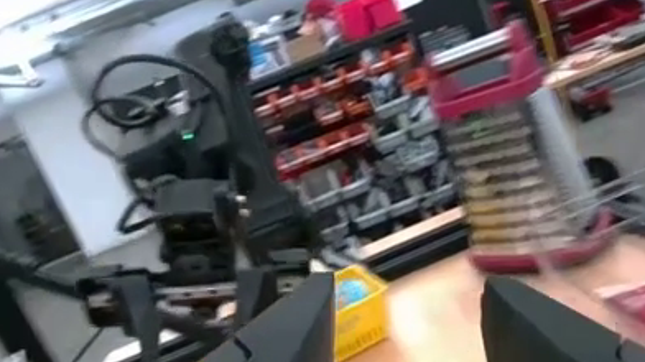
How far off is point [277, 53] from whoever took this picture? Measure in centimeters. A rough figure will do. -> Around 223 cm.
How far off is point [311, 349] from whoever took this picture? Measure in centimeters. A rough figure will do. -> Around 8 cm.
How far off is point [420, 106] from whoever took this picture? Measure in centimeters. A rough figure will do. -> Around 227 cm.
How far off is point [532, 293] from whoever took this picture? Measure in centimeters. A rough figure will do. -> Around 9 cm.
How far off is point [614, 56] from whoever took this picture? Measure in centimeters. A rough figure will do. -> Around 222 cm.
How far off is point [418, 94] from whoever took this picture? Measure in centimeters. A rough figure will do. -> Around 227 cm.
